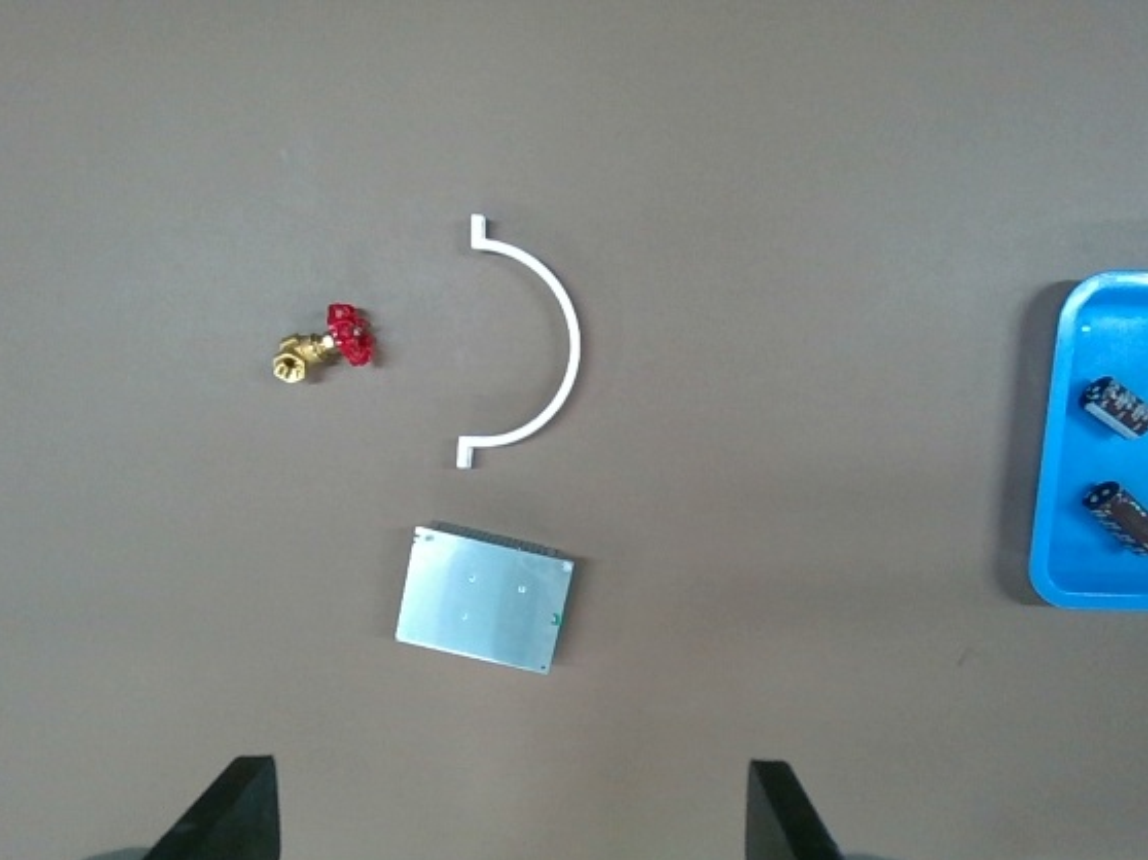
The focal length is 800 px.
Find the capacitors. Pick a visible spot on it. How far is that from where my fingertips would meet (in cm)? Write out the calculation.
Where the fingertips would meet: at (511, 804), depth ~ 16.4 cm
Capacitors: at (1118, 404), depth ~ 61.1 cm
Forward = object depth - fingertip depth = 61.1 - 16.4 = 44.7 cm
Right of the fingertips ~ 44.0 cm
Down from the fingertips ~ -13.8 cm
Distance = sqrt(forward**2 + right**2 + down**2) = sqrt(44.7**2 + 44.0**2 + (-13.8)**2) = 64.2 cm
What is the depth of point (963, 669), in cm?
68.1
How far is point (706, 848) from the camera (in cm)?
71.7
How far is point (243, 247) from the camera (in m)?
0.644
